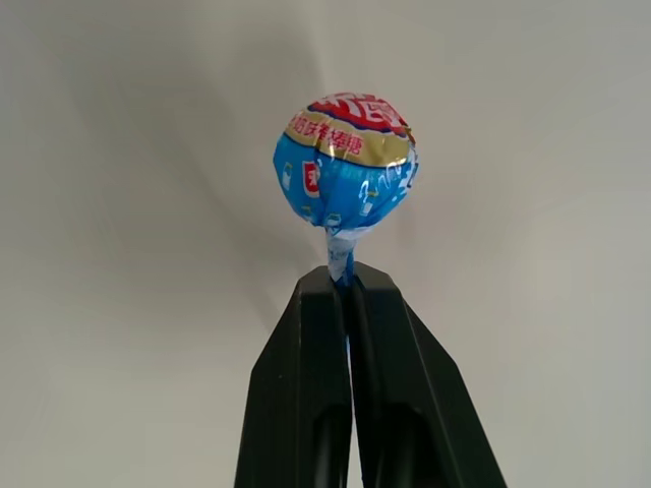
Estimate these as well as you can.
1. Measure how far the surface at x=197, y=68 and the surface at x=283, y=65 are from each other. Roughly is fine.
The distance is about 2 centimeters.
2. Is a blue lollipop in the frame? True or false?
true
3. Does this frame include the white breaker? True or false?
false
